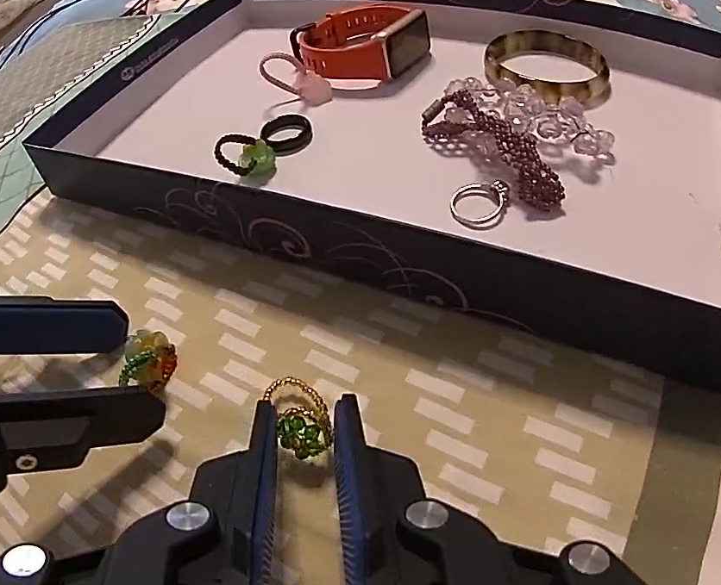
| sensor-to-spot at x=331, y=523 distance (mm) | 119 |
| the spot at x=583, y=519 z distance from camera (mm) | 111 |
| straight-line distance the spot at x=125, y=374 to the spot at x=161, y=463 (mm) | 29 |
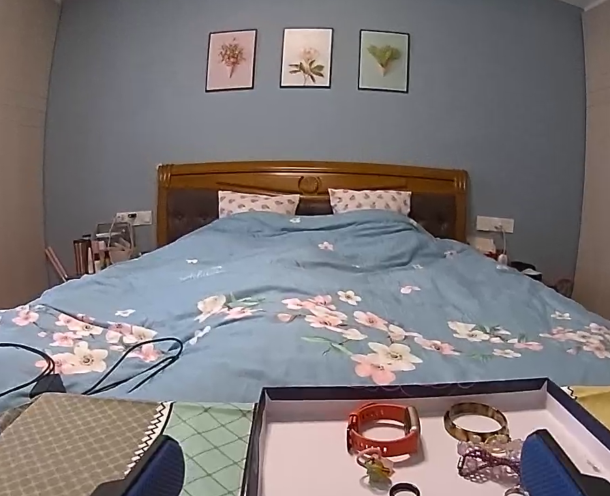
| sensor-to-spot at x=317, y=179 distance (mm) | 2357 |
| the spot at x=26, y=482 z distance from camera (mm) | 242 |
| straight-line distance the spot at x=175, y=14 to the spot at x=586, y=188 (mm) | 2896 |
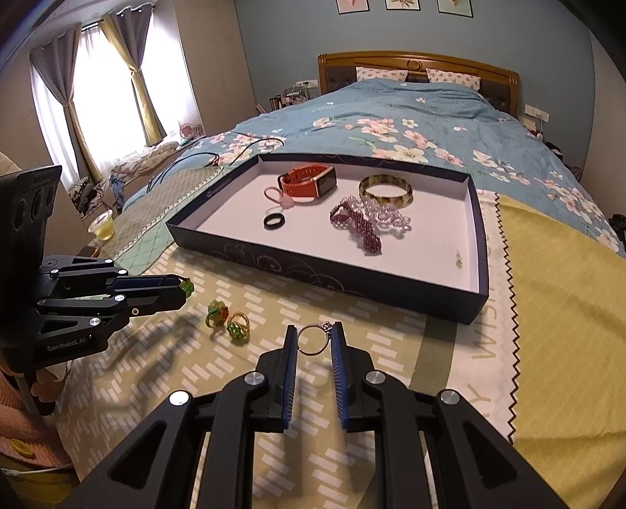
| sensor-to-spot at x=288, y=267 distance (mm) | 183 |
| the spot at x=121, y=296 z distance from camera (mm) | 118 |
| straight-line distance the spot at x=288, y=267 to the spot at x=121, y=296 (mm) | 122 |
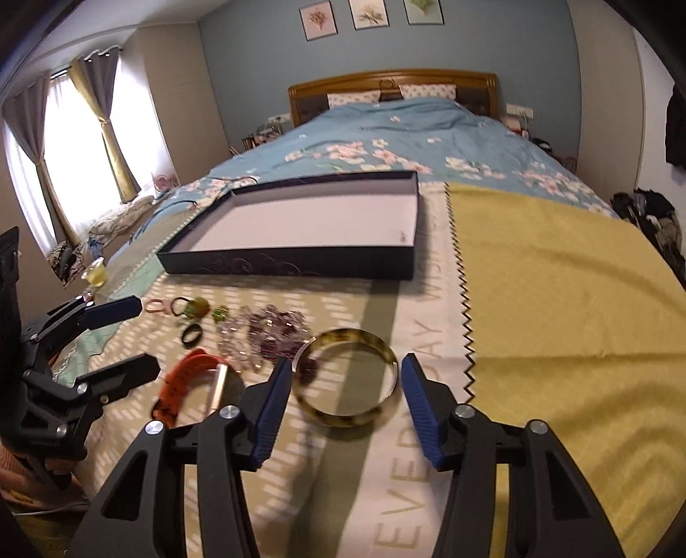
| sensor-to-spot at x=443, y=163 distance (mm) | 724 |
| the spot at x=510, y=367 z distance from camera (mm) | 131 |
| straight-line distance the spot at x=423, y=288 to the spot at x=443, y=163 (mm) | 723 |
